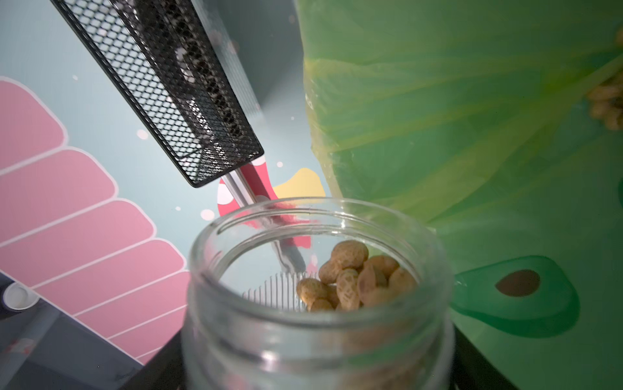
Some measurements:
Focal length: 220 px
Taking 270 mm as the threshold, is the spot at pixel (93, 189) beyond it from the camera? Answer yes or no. yes
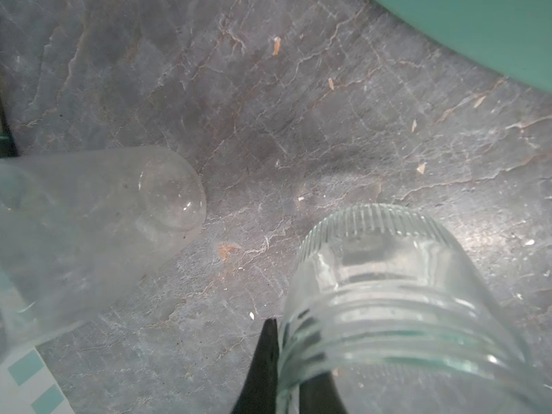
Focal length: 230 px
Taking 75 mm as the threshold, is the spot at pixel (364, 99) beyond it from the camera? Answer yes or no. yes
